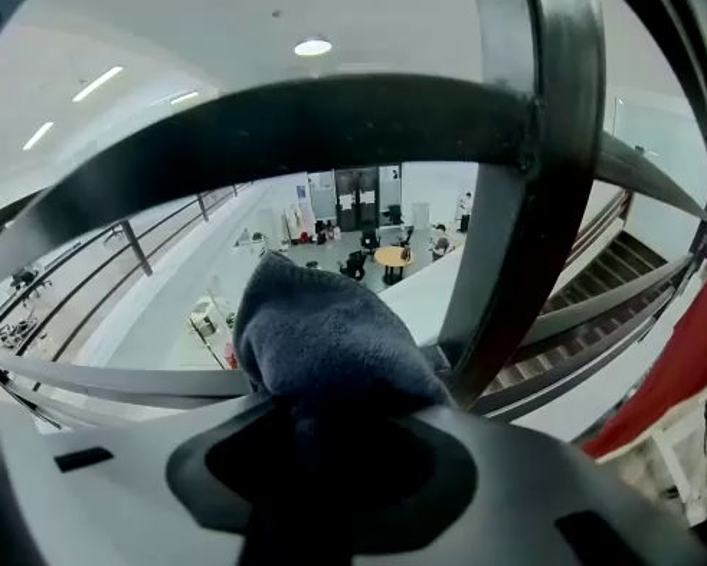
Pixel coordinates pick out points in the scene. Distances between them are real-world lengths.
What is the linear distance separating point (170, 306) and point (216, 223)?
55.77 inches

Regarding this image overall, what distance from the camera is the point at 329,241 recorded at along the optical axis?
8.41 metres

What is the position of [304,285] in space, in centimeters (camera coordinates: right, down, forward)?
(-2.4, 0.1, 10.4)

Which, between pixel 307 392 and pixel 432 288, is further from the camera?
pixel 432 288

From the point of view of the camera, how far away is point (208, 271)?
200.4 centimetres

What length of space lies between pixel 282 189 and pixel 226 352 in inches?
235.24

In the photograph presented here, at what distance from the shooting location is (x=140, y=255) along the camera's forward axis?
1261mm

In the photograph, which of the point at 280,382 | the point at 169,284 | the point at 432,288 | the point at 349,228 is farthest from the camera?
the point at 349,228

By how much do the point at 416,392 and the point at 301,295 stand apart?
0.07 meters

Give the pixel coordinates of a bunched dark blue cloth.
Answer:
[318,331]

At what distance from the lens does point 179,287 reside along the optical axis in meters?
1.46

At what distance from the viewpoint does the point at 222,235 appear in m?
2.40

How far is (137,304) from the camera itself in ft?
3.48

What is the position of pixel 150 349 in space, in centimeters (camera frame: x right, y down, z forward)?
(-134.7, 45.9, 105.0)

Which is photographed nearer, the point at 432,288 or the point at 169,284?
the point at 169,284

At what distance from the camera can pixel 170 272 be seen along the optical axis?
1397mm

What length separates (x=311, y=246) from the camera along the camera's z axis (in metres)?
8.13

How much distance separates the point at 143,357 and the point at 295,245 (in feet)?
25.16
